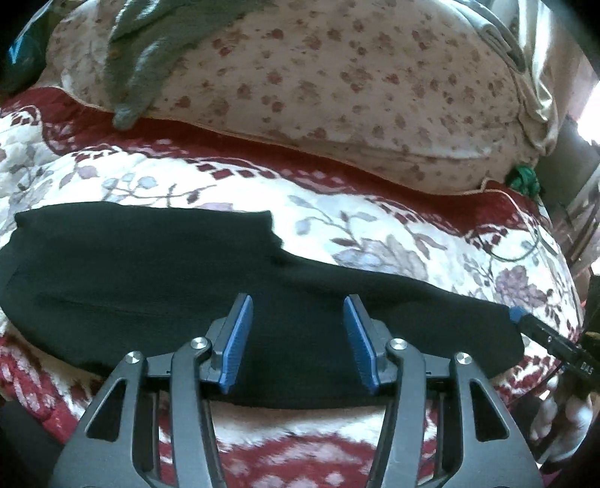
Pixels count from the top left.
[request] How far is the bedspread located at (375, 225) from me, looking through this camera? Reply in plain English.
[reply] It's about 28.9 centimetres away.
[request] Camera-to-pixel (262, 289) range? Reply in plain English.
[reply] Pixel (262, 289) sits about 16.5 centimetres away.
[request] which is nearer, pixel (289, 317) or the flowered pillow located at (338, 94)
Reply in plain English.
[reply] Pixel (289, 317) is the nearer one.
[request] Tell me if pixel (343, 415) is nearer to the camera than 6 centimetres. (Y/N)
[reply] N.
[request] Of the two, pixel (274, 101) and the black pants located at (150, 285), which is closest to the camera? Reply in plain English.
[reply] The black pants located at (150, 285), by the look of it.
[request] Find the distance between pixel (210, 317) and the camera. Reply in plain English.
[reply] Roughly 14.4 centimetres.
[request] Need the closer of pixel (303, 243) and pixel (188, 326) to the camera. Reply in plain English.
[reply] It's pixel (188, 326).
